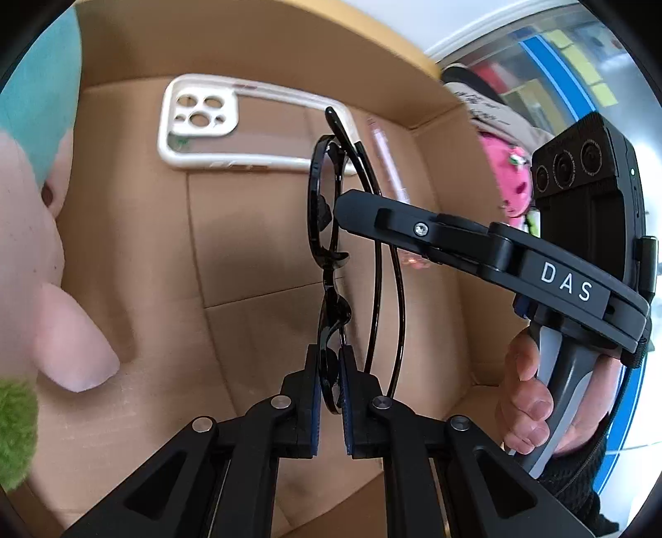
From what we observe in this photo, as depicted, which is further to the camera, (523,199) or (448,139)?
(523,199)

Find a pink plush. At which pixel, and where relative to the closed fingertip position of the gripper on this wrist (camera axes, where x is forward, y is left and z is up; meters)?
(513, 182), offset (0.180, -0.308, 0.202)

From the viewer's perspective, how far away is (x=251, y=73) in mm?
145

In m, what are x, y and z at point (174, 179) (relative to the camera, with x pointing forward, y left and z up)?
(0.122, 0.091, 0.062)

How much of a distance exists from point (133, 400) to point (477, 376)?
0.343 metres

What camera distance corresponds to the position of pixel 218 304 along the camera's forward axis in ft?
0.432

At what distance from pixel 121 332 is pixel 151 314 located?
21mm

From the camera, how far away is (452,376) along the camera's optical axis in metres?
0.252

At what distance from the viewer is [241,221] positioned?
14.5cm

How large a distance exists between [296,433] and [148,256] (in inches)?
4.50

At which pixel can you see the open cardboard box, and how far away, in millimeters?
(257, 257), 148 millimeters

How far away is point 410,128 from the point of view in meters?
0.263

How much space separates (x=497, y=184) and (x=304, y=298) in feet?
0.708

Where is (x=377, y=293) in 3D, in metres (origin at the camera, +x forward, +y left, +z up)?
(0.191, -0.038, -0.007)

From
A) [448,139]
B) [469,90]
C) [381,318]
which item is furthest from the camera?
[469,90]

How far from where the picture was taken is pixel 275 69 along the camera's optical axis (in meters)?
0.149

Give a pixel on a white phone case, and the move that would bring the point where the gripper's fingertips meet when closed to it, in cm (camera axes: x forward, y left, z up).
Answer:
[232,124], offset (1.0, 6.5, 14.4)

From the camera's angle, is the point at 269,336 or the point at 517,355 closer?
the point at 517,355

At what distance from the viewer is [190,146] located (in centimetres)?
12.6

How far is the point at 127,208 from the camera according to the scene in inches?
4.12
